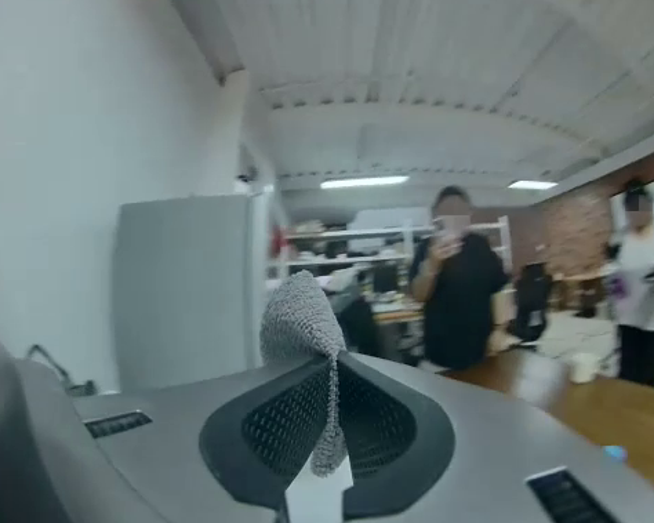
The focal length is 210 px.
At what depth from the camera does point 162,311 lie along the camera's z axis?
0.57 meters

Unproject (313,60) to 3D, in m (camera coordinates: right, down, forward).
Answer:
(-0.125, -1.672, 1.296)

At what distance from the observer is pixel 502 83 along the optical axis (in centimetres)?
127.1

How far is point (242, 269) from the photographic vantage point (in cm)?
61.0

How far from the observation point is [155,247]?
0.57m

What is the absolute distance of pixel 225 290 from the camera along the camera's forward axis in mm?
601

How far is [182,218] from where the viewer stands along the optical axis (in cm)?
59.1

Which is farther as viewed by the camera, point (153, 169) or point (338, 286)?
point (338, 286)

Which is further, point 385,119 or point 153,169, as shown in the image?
point 385,119

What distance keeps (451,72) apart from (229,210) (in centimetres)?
226.4

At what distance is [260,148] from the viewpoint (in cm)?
169.6

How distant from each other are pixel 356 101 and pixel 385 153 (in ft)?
3.88

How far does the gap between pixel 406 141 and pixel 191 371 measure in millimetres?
3164

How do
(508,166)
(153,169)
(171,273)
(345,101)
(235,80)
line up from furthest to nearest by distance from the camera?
(508,166) → (345,101) → (235,80) → (153,169) → (171,273)

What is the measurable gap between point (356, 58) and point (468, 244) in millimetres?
1726

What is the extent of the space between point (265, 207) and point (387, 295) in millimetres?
2428

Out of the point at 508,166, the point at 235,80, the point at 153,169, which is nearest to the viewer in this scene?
the point at 153,169

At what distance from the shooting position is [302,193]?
3.61m

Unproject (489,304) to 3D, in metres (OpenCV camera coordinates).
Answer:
(0.799, 0.228, 0.876)

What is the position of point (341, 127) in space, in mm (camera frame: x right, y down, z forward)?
(167, -1609, 2220)

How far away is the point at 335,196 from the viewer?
3647 mm

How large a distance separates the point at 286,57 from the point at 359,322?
217.6cm
